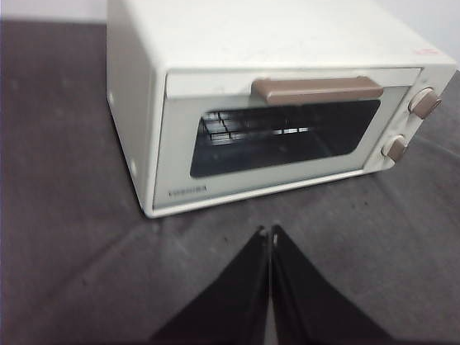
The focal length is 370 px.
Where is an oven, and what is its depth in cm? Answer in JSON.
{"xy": [273, 39], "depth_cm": 35.7}
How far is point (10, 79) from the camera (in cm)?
52.1
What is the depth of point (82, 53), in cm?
61.6
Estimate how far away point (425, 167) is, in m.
0.64
